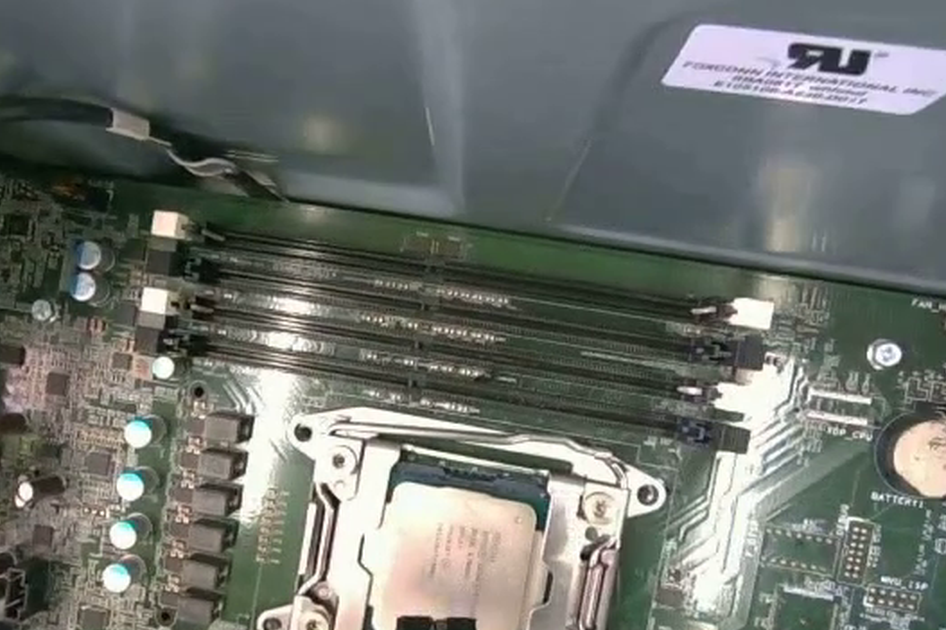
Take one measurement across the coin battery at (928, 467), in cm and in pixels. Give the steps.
Physical span ≈ 1.9 cm
Endpoints: (928, 420), (928, 496)
Span in pixels = 496 - 420 = 76 px
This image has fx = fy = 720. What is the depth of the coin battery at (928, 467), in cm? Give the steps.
Depth = focal length * physical span / span in pixels = 720 * 1.9 / 76 = 18.0 cm
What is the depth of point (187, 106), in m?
0.143
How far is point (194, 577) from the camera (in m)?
0.198
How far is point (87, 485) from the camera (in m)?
0.207
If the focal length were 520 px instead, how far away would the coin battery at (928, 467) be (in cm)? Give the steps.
Depth = focal length * physical span / span in pixels = 520 * 1.9 / 76 = 13.0 cm
